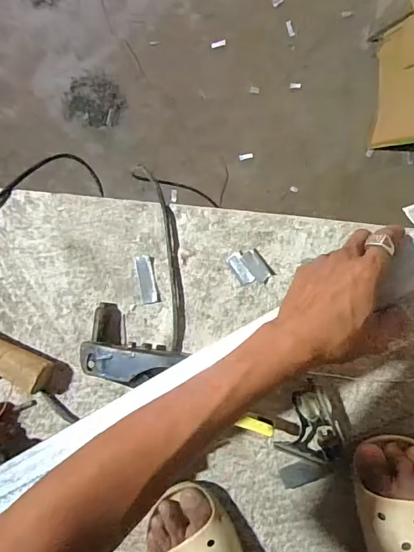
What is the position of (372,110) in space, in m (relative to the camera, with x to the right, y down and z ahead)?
(0.600, -0.596, 1.511)

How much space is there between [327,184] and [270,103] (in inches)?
14.33

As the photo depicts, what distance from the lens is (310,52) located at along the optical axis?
5.085ft

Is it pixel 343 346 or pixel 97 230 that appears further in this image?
pixel 97 230

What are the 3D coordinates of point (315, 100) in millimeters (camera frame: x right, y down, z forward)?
(404, -642, 1559)

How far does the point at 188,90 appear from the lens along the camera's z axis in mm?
1640

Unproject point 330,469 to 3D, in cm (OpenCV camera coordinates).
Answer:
(14.3, 21.7, 49.0)

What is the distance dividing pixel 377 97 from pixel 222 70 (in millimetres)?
569

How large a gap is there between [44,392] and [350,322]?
15.74 inches

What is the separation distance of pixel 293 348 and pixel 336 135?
4.699 ft

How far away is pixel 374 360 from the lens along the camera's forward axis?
1.584ft

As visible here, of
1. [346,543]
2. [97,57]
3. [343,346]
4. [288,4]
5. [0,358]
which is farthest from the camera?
[97,57]

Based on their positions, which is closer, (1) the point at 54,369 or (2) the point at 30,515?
(2) the point at 30,515

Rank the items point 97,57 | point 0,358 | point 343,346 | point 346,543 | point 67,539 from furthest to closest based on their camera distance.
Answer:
point 97,57
point 0,358
point 346,543
point 343,346
point 67,539

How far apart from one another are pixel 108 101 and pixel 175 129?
0.304m

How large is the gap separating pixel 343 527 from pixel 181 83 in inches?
60.92

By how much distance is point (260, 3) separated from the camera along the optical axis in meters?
1.553

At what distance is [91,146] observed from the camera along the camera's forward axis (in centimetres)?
173.1

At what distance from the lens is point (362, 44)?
149.1cm

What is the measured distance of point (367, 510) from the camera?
17.63 inches

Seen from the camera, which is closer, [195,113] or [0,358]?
[0,358]

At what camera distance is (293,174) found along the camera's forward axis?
1.611 m

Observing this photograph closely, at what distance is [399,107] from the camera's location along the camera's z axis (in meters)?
1.395
